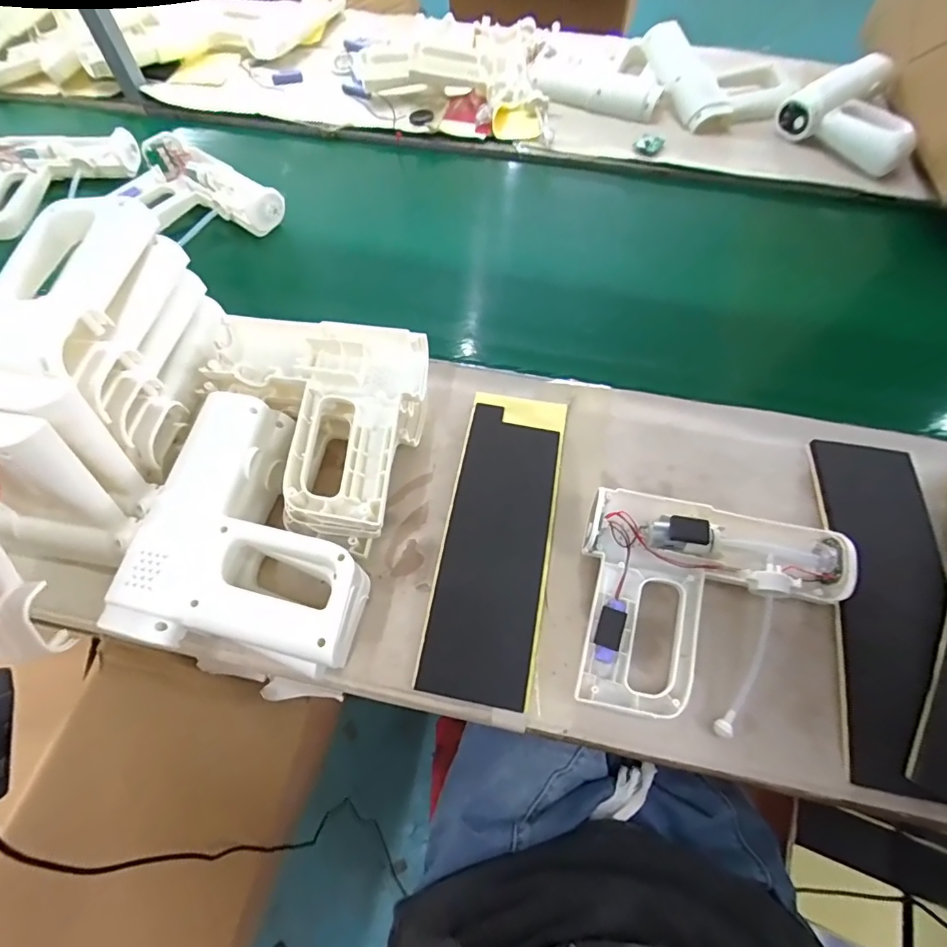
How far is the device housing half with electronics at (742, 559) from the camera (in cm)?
40.7
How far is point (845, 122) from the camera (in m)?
0.66
